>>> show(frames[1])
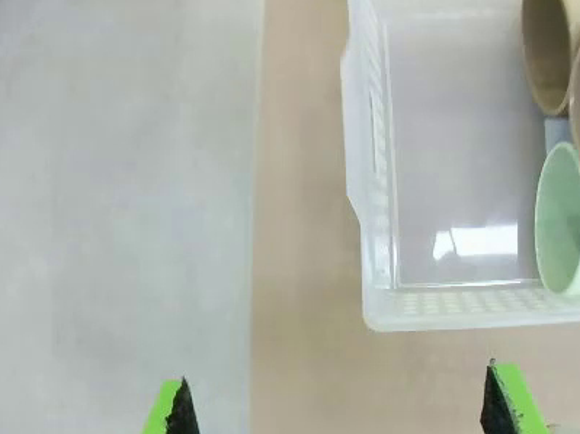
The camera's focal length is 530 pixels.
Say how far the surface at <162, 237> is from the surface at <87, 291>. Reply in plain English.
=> Around 0.27 meters.
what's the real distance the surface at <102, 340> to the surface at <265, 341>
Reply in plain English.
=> My estimate is 1.11 meters.
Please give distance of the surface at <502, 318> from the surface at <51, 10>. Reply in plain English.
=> That's roughly 1.58 meters.
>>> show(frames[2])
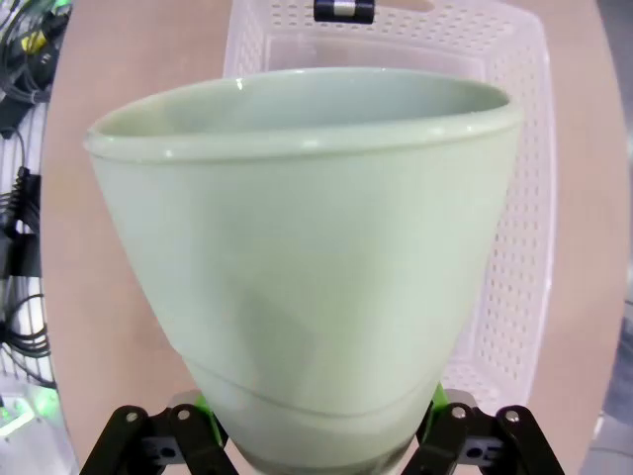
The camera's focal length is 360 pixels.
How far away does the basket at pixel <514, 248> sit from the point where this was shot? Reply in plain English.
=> It's about 0.24 meters away.
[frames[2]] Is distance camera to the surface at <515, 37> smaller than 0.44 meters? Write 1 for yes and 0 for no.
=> 1
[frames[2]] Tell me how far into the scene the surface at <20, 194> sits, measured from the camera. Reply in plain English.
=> 0.35 meters or so.
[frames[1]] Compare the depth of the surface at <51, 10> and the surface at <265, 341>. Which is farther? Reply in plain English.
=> The surface at <51, 10> is the more distant one.
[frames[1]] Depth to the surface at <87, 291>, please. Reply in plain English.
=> Roughly 1.34 meters from the viewpoint.
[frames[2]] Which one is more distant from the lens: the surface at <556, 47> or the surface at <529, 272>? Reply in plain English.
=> Looks like the surface at <556, 47>.
